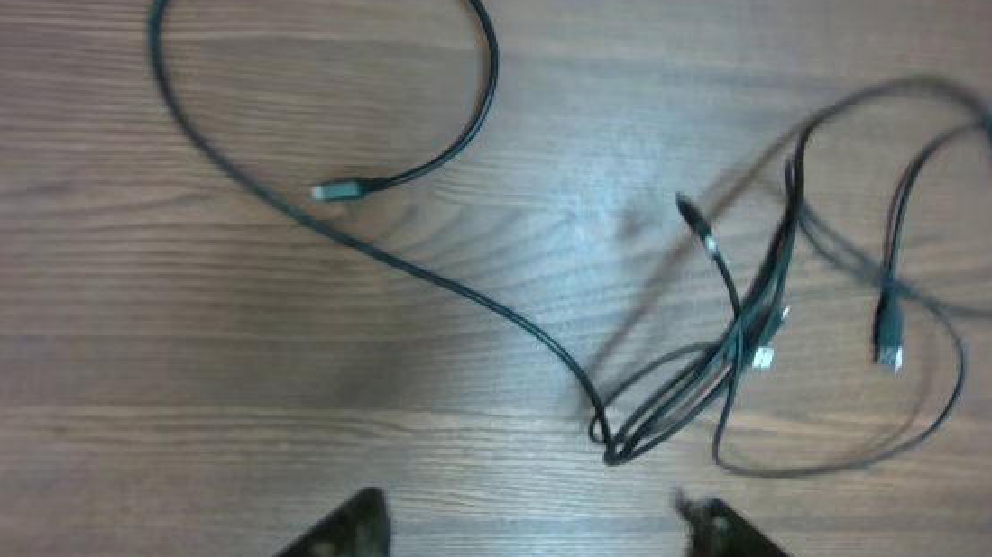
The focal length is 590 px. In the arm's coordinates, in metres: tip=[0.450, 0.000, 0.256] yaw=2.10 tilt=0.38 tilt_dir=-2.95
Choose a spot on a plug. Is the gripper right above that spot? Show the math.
Plug: pixel (890, 312)
Where the gripper would land: (488, 329)
Offset right in the picture ≈ 0.259 m
Offset up in the picture ≈ 0.011 m
Picture right, in the arm's axes = (cos(yaw), sin(yaw)) = (cos(2.10), sin(2.10)) = (-0.505, 0.863)
Picture up, in the arm's axes = (-sin(yaw), cos(yaw)) = (-0.863, -0.505)
Move = offset right × picture right + offset up × picture up = 0.259 × (-0.505, 0.863) + 0.011 × (-0.863, -0.505) = (-0.140, 0.218) m
Target = tip + move = (0.450, 0.000) + (-0.140, 0.218) = (0.310, 0.218) m
Distance to move = √((-0.140)² + 0.218²) = 0.259 m
Lined up (within 0.02 m)? 0.259 ≥ 0.02, so no
